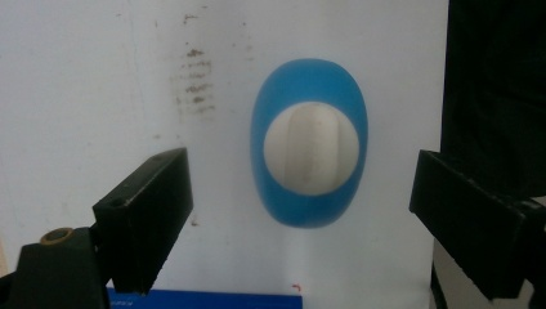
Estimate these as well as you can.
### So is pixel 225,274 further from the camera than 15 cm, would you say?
yes

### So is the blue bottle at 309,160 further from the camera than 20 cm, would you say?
no

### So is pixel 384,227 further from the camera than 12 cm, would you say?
yes

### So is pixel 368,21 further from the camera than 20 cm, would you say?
yes

